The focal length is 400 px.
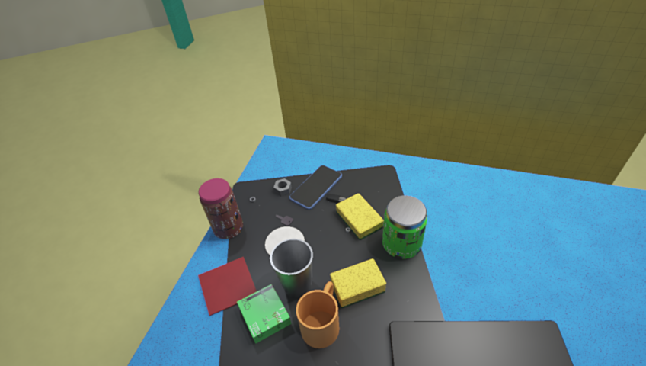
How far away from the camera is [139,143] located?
8.159 ft

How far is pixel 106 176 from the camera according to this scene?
2.30m

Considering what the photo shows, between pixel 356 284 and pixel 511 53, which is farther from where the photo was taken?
pixel 511 53

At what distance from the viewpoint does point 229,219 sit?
885 millimetres

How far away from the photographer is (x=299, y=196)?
3.270 feet

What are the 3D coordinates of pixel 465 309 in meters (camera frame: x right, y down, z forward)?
(0.276, 0.244, 0.780)

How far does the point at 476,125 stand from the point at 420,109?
6.41 inches

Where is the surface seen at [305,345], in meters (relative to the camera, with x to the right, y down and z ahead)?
(-0.032, 0.302, 0.748)

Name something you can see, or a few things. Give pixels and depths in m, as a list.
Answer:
- tile (226, 285): 0.842 m
- mug (318, 315): 0.784 m
- box (263, 313): 0.768 m
- nut (280, 184): 1.026 m

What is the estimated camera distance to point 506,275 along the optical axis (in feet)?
2.70

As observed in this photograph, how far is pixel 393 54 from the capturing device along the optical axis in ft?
3.50

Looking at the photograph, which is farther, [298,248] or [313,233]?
[313,233]

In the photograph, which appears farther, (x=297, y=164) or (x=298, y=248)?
(x=297, y=164)

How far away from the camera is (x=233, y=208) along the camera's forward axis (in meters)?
0.88

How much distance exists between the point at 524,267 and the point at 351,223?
14.53 inches

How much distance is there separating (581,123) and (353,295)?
0.77 m

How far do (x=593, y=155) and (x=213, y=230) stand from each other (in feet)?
3.38

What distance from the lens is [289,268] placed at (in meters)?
0.83
